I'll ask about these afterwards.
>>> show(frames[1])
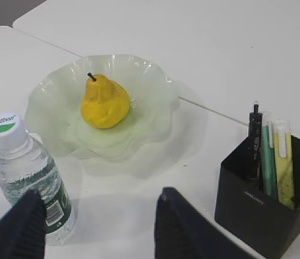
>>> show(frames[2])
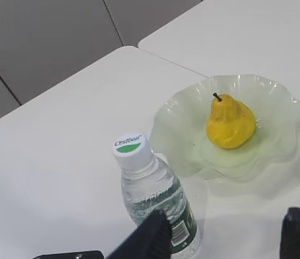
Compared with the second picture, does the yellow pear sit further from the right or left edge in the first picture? Right
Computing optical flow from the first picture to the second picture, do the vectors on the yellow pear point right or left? Right
